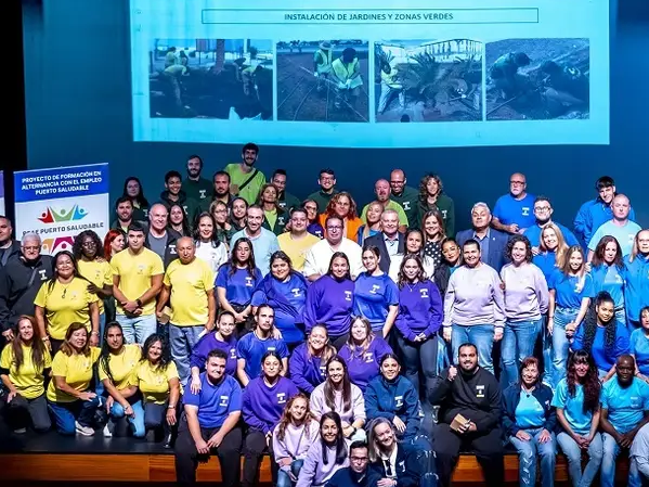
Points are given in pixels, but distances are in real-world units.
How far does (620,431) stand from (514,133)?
14.6 ft

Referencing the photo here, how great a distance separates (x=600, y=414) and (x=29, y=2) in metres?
7.33

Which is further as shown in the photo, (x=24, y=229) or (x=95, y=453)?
(x=24, y=229)

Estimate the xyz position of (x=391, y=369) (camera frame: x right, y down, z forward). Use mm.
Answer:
(462, 867, 9492)

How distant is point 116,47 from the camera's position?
44.9 feet

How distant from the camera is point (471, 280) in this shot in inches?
407

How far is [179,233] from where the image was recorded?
37.1ft

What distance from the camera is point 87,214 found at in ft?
38.7

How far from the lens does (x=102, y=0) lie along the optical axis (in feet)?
44.8

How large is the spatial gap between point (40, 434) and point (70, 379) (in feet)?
1.60

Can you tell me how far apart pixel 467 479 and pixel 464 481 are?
1.2 inches

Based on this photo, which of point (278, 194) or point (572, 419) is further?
point (278, 194)

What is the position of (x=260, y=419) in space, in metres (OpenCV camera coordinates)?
(-0.44, 1.23, 9.72)

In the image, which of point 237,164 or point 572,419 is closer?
point 572,419

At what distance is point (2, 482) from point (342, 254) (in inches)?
116

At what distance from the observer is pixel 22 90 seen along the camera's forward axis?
45.1 feet

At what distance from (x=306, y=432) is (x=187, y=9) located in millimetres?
5585

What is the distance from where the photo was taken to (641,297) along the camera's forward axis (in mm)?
10344

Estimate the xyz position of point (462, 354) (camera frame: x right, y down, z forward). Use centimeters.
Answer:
(95, 77, 953)

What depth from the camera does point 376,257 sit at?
10.3 m

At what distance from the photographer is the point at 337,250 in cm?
1082
